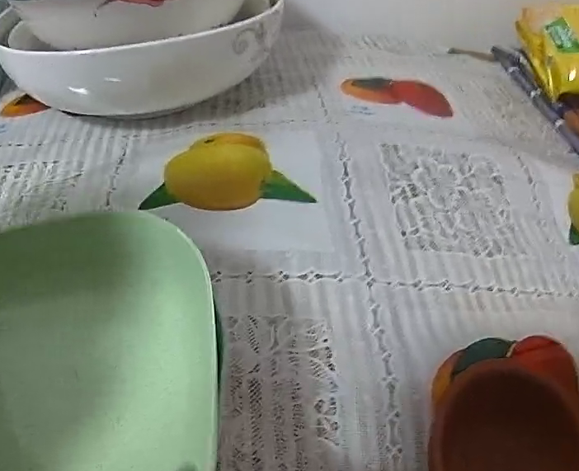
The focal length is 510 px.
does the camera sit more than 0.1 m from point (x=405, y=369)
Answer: Yes
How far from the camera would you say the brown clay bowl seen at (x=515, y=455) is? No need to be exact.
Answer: 0.17 m, roughly.
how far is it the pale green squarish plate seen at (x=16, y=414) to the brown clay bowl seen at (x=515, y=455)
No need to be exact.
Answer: I get 0.19 m.
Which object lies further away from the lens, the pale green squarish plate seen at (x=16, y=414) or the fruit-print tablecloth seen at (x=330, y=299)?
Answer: My answer is the fruit-print tablecloth.
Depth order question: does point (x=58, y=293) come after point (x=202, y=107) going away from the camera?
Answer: No
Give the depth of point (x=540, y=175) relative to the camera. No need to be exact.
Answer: Roughly 0.31 m from the viewpoint.
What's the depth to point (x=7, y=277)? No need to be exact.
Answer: Somewhere near 0.18 m.
